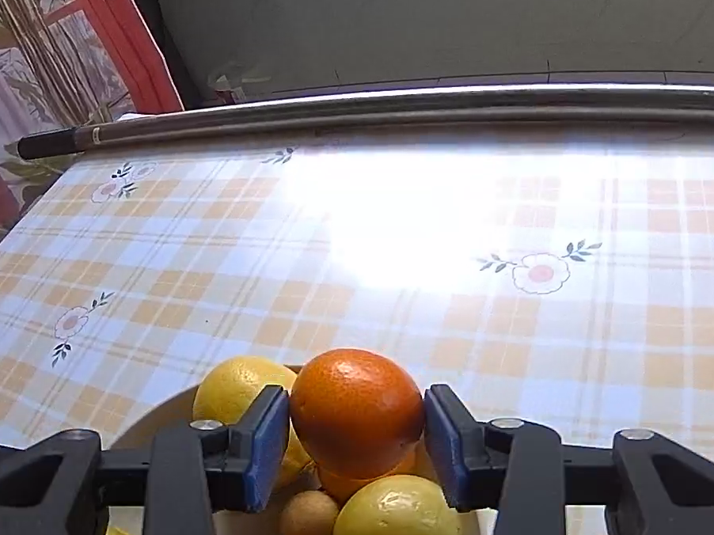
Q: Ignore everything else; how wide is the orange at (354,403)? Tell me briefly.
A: Approximately 30mm.
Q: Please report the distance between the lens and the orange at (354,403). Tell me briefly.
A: Around 130mm.
